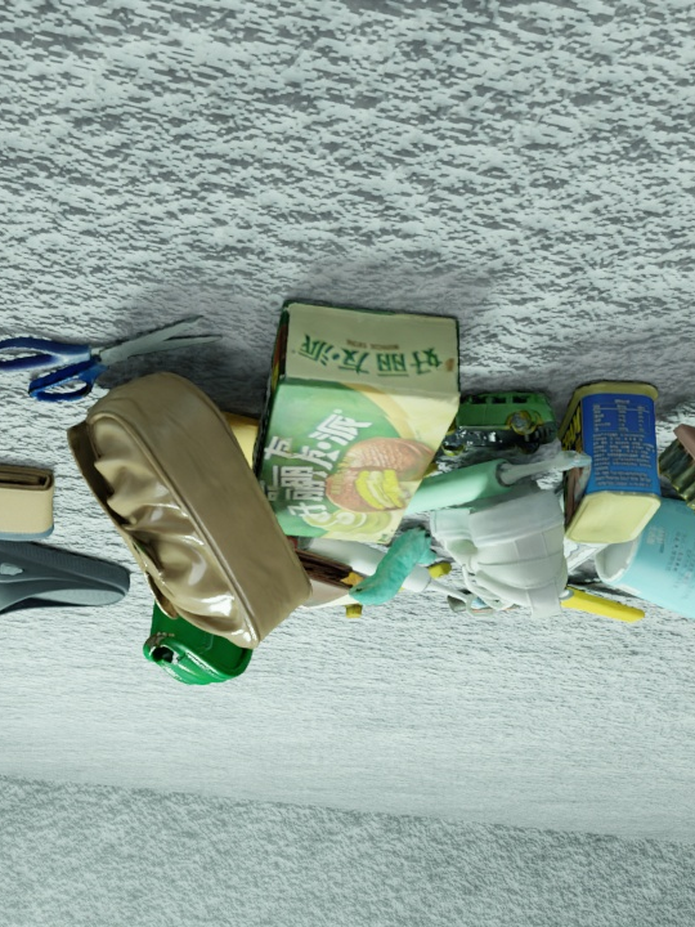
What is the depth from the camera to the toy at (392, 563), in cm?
108.7
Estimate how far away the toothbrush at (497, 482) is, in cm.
86.7
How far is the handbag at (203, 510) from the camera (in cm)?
83.2
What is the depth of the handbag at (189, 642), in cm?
115.8
